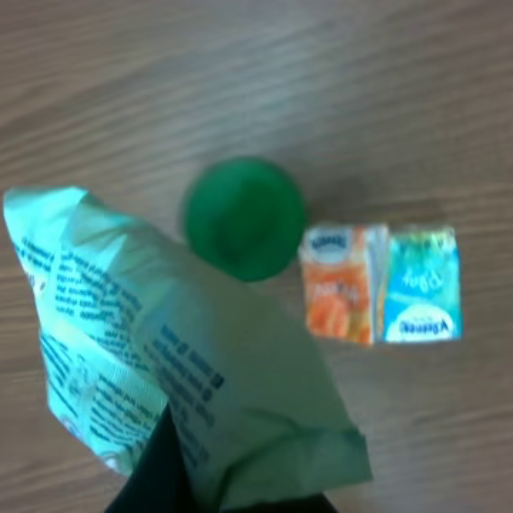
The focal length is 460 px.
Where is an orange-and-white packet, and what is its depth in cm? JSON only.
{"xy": [344, 248], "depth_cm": 28.0}
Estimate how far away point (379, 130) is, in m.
0.30
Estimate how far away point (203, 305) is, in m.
0.08
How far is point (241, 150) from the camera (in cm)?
31.3
